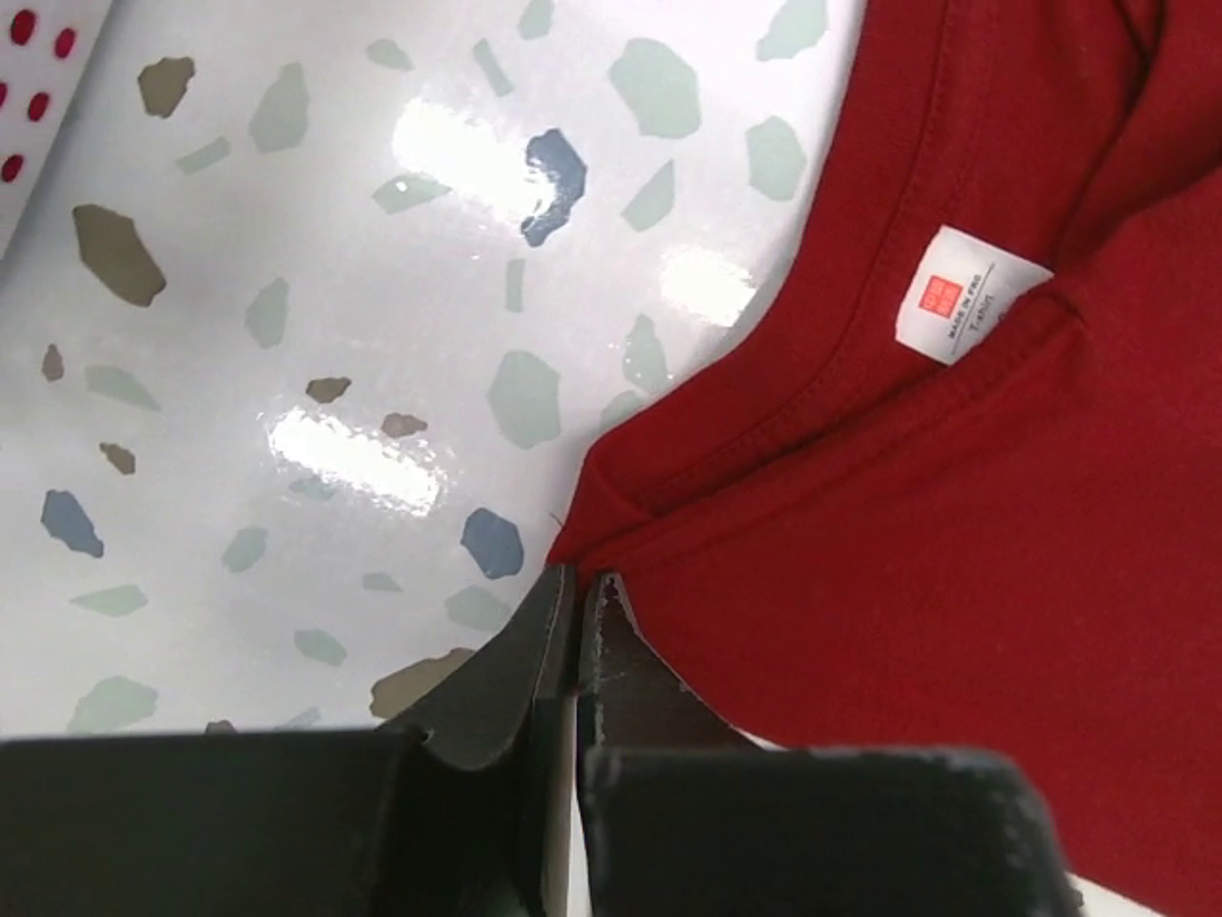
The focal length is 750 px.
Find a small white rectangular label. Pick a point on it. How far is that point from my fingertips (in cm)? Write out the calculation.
Where the fingertips would meet: at (582, 587), depth ~ 14.8 cm
Small white rectangular label: at (965, 285), depth ~ 14.4 cm
Forward = object depth - fingertip depth = 14.4 - 14.8 = -0.4 cm
Right of the fingertips ~ 7.5 cm
Down from the fingertips ~ -5.9 cm
Distance = sqrt(forward**2 + right**2 + down**2) = sqrt((-0.4)**2 + 7.5**2 + (-5.9)**2) = 9.6 cm
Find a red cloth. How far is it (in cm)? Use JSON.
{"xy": [875, 545], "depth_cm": 15.1}
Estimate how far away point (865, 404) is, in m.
0.15
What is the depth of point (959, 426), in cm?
14.4
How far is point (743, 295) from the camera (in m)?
0.15
